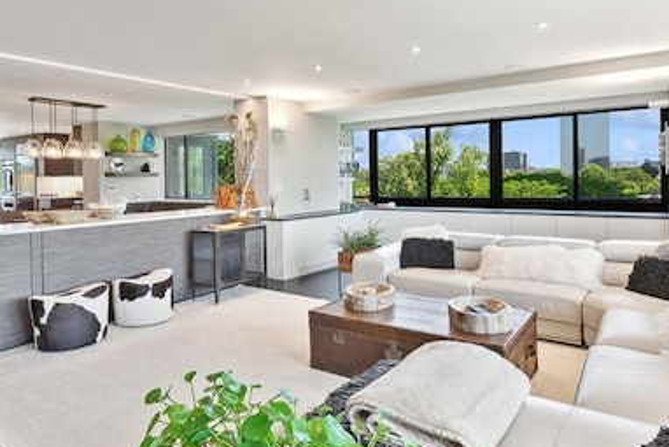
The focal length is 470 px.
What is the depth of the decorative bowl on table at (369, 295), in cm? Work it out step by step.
Endpoints: (342, 297), (395, 297)
Physical span: about 37.1 cm
Apparent span = 395 - 342 = 53 px
Distance from the camera = focal length * physical span / apparent span = 470 * 37.1 / 53 = 329.0 cm
